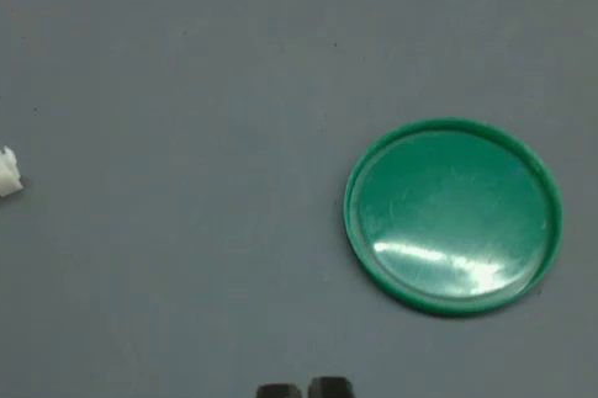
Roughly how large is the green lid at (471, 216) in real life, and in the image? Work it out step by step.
Physical size: about 8.5 cm
Endpoints: (344, 216), (561, 216)
Apparent size = 561 - 344 = 217 px
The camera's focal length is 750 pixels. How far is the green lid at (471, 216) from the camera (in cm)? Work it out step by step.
Depth = focal length * physical size / apparent size = 750 * 8.5 / 217 = 29.4 cm
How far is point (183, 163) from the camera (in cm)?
33.3
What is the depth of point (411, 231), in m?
0.303
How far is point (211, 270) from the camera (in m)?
0.309
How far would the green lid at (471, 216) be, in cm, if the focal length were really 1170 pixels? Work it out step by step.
Depth = focal length * physical size / apparent size = 1170 * 8.5 / 217 = 45.8 cm
